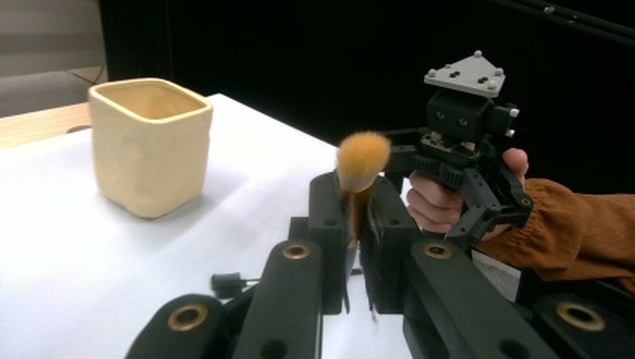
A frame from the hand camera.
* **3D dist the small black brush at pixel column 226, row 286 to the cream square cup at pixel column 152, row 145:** 13.5 cm.
